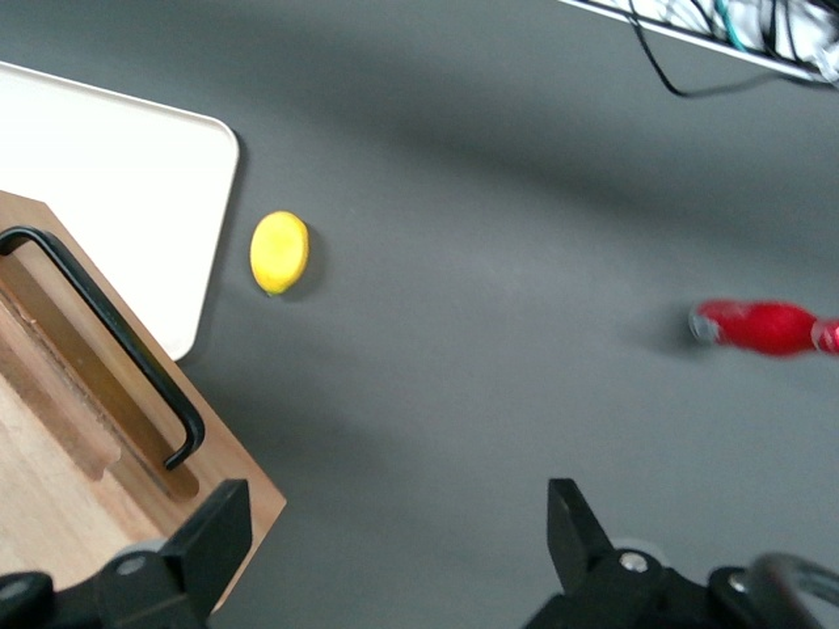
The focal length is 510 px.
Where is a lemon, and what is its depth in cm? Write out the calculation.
Location: (281, 235)
Edge pixels: (279, 211), (279, 292)
Size in pixels = 292 - 211 = 81 px
Actual size ≈ 8.4 cm
Distance from the camera = focal length × actual size / size in pixels = 510 × 8.4 / 81 = 52.9 cm
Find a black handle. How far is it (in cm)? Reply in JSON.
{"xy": [19, 235], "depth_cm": 28.7}
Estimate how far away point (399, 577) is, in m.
0.578
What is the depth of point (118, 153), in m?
0.545
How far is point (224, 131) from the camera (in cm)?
54.5
